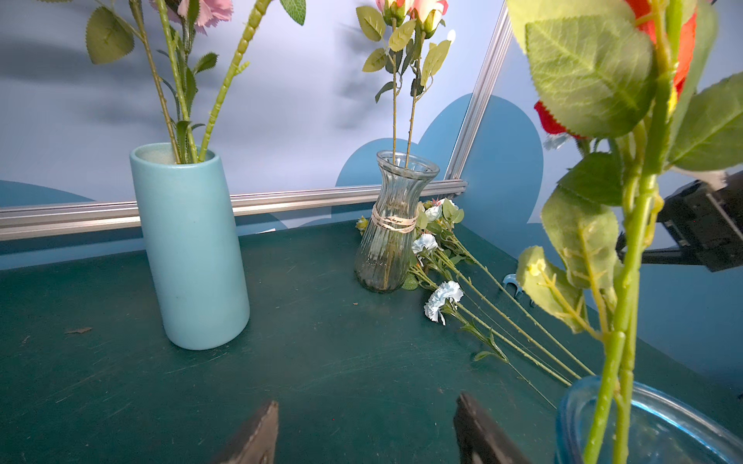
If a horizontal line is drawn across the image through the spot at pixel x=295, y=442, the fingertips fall above it.
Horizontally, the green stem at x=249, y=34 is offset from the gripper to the left.
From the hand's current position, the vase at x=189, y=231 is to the left.
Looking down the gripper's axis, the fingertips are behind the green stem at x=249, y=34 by 15.9 cm.
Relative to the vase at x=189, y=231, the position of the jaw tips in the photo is lower.
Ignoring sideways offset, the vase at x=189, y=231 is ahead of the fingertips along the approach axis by 15.9 cm.
